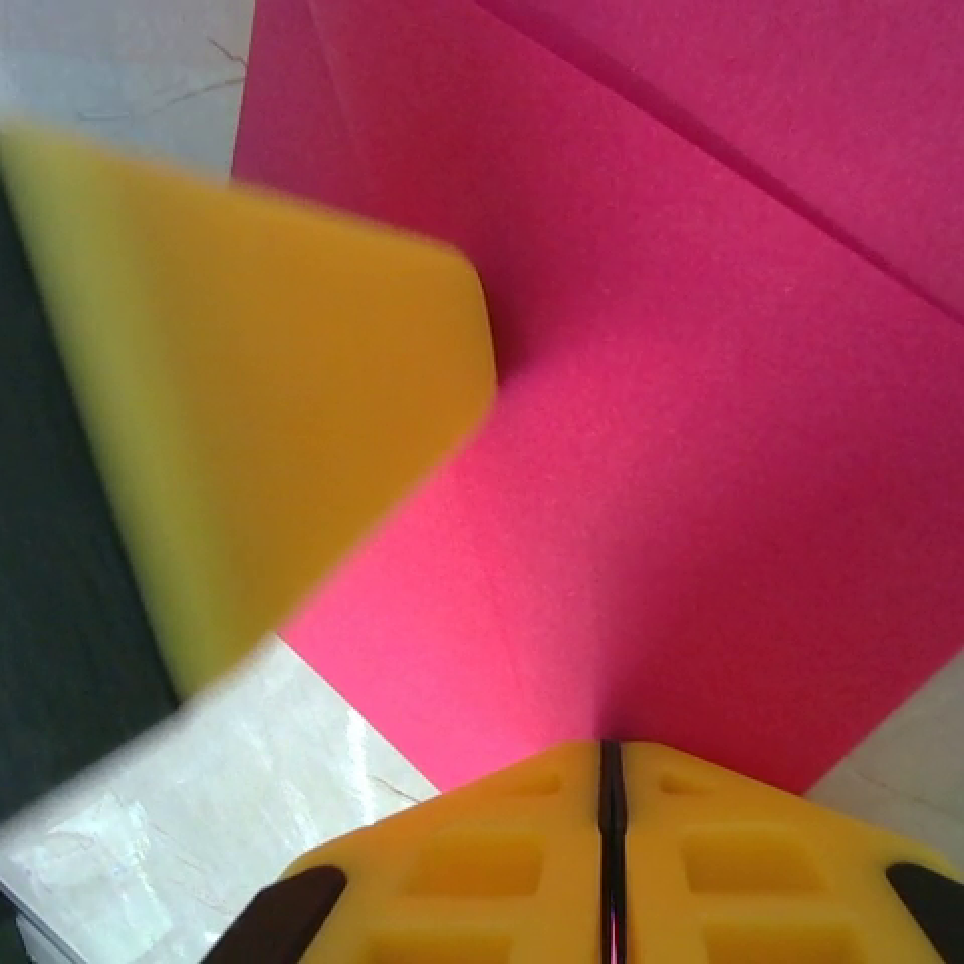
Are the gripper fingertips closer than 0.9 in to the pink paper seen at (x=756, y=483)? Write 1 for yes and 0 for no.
0
